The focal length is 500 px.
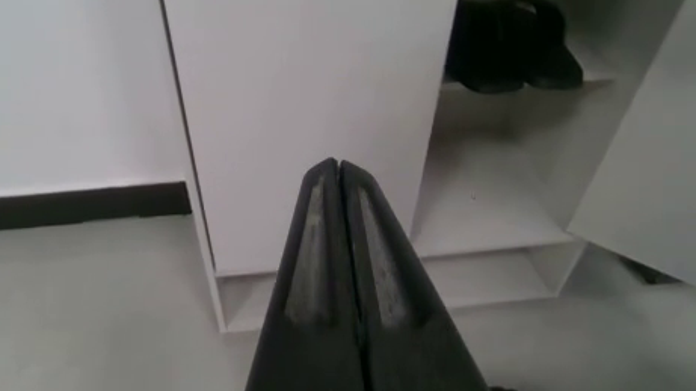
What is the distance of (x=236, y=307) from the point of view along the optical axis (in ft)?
2.454

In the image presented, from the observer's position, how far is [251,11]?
18.42 inches

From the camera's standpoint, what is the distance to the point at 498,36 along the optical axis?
0.643 meters

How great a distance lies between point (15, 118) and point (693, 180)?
0.949 metres

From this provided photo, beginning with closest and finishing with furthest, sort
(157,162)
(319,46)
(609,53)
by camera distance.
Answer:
(319,46)
(609,53)
(157,162)

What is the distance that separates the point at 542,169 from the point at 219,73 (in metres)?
0.547

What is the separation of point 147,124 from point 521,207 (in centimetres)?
61.6

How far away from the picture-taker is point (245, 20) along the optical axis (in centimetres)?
47.3

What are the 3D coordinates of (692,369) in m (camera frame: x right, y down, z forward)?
(0.524, 0.267, 0.796)

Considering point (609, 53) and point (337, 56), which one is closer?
point (337, 56)

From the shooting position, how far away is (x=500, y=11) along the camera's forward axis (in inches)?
26.08

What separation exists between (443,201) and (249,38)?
0.440m

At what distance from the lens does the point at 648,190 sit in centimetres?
67.5

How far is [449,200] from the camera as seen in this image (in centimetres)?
80.8

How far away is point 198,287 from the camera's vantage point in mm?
798

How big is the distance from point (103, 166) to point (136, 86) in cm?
17.3

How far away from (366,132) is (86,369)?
53.6 centimetres

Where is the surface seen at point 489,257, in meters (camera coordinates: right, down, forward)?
(0.239, 0.106, 0.864)

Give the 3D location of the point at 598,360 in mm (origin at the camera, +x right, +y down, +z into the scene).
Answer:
(388, 257, 798)

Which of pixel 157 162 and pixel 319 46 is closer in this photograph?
pixel 319 46

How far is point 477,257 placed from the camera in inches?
33.90

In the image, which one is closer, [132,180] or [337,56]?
[337,56]

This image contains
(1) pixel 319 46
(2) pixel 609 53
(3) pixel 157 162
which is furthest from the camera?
(3) pixel 157 162
